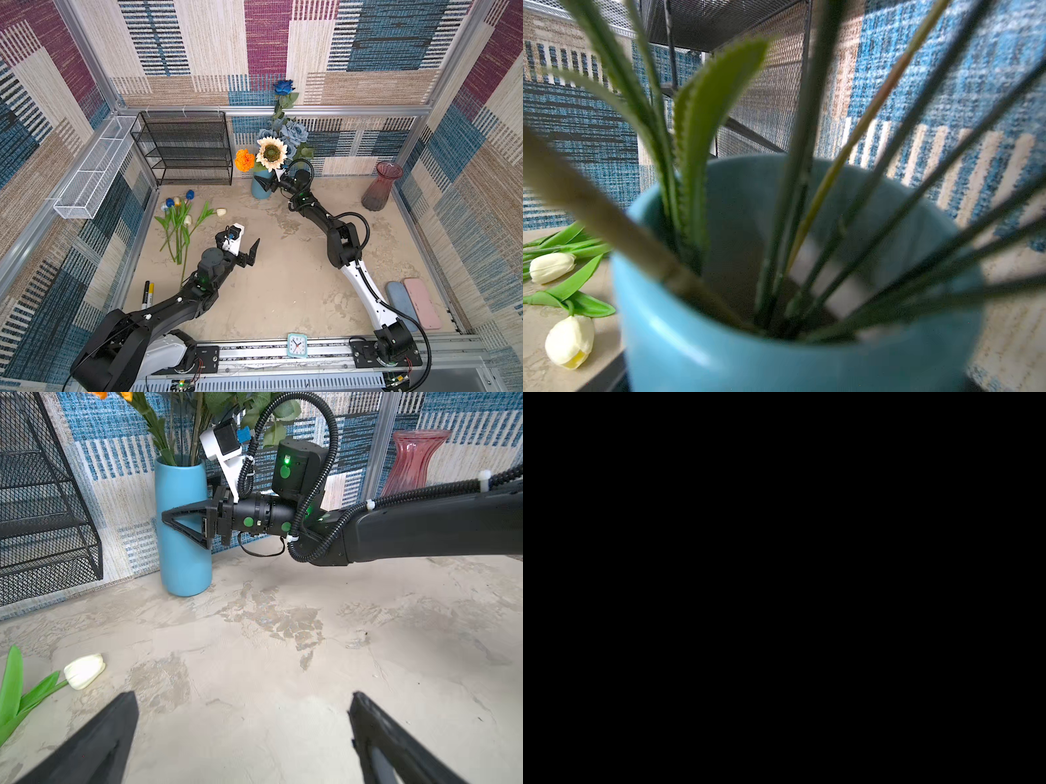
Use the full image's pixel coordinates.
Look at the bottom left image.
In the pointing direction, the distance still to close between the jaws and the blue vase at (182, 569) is 290 mm.
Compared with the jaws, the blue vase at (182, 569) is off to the left.
